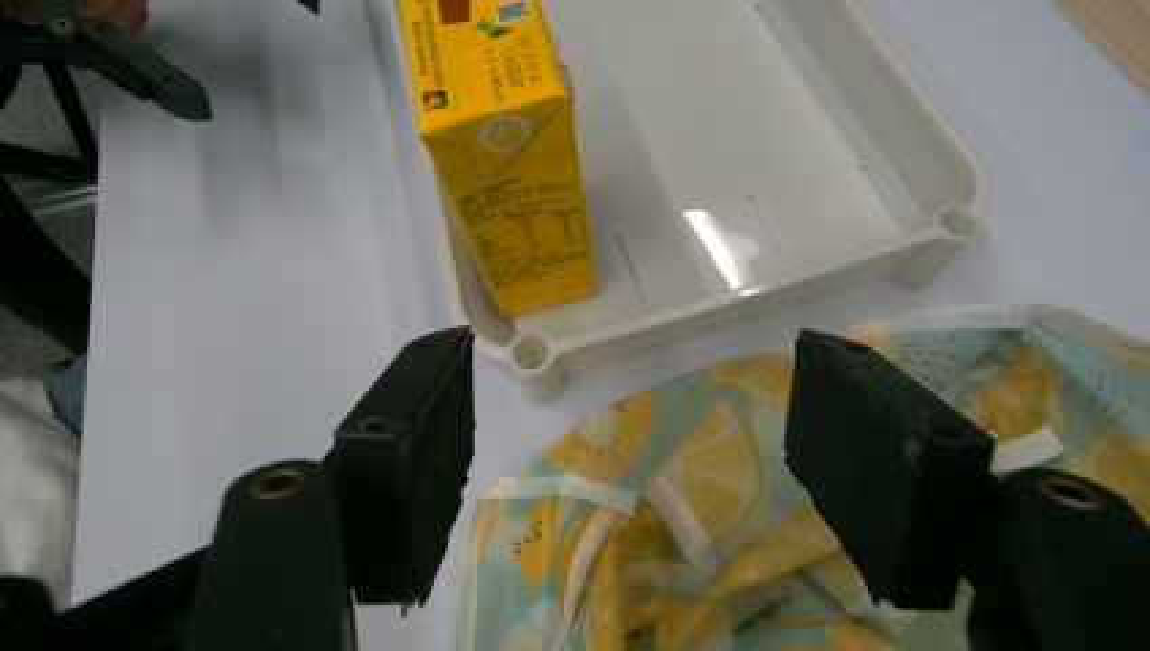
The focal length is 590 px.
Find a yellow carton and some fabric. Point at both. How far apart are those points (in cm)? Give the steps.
Yellow carton: at (489, 88), depth ≈ 15.5 cm
Fabric: at (652, 543), depth ≈ 16.4 cm
Difference across the image ≈ 13.1 cm
Depth difference = 16.4 - 15.5 = 0.9 cm
Distance = √(difference across the image² + depth difference²) = √(13.1² + 0.9²) = 13.1 cm
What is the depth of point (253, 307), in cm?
26.1
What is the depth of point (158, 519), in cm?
22.3
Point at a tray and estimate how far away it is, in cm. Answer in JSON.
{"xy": [785, 177], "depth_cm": 26.6}
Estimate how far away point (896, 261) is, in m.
0.227
